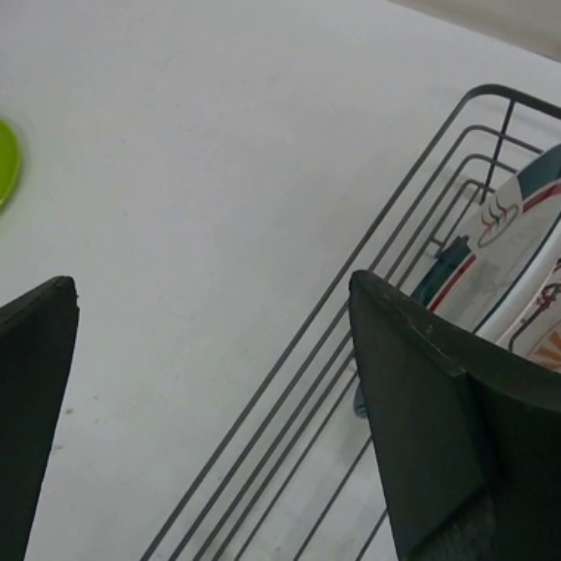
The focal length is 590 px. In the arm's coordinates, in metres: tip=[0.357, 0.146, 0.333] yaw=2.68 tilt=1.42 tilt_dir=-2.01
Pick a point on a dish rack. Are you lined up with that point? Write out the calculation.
Dish rack: at (287, 487)
Going straight down, the gripper lands at: (293, 463)
Gap right in the image ≈ -0.005 m
Gap up in the image ≈ -0.016 m
Image right, in the arm's axes = (cos(yaw), sin(yaw)) = (cos(2.68), sin(2.68)) = (-0.895, 0.445)
Image up, in the arm's axes = (-sin(yaw), cos(yaw)) = (-0.445, -0.895)
Move = gap right * image right + gap up * image up = -0.005 * (-0.895, 0.445) + (-0.016) * (-0.445, -0.895) = (0.012, 0.012) m
New position = tip + move = (0.357, 0.146) + (0.012, 0.012) = (0.369, 0.158) m
Length of the move = sqrt(0.012^2 + 0.012^2) = 0.017 m
Lined up (within 0.02 m)? 0.017 < 0.02, so yes
